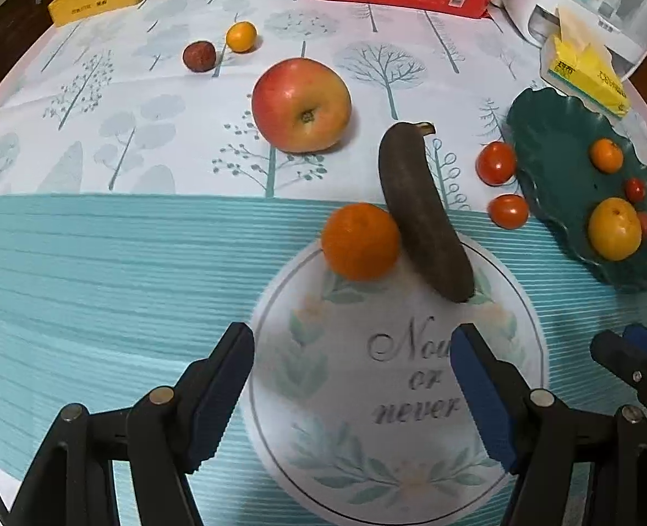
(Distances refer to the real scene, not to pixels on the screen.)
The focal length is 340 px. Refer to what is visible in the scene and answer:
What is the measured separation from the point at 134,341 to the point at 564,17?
0.590m

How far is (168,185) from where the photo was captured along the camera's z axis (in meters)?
0.225

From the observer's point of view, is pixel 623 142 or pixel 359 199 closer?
pixel 359 199

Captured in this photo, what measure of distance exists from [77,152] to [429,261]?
302 millimetres

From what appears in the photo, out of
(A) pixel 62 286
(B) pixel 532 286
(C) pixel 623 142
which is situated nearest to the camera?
(A) pixel 62 286

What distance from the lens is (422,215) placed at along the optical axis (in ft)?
0.650

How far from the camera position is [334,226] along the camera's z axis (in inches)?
7.39

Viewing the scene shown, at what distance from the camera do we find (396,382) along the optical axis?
0.188m

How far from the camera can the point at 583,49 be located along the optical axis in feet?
0.901

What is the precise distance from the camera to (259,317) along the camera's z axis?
19.7 centimetres

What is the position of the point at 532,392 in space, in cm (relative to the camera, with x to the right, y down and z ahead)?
(5.5, 3.6, 7.3)

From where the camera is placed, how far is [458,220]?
0.768ft

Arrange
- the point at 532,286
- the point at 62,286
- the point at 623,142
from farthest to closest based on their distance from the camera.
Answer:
1. the point at 623,142
2. the point at 532,286
3. the point at 62,286

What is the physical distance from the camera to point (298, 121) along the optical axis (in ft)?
0.676

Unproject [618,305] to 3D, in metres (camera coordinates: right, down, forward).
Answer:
(0.264, 0.044, 0.218)

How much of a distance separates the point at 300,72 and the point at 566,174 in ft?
0.872

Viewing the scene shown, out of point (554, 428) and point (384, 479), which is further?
point (384, 479)

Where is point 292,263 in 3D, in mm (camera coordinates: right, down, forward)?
(-19, 1, 211)

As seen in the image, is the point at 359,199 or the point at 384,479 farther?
the point at 359,199

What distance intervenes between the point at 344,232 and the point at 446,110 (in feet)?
0.621

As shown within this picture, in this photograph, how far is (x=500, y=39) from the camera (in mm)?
364

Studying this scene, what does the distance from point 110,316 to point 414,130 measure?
251mm

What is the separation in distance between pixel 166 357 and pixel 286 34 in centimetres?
33.5
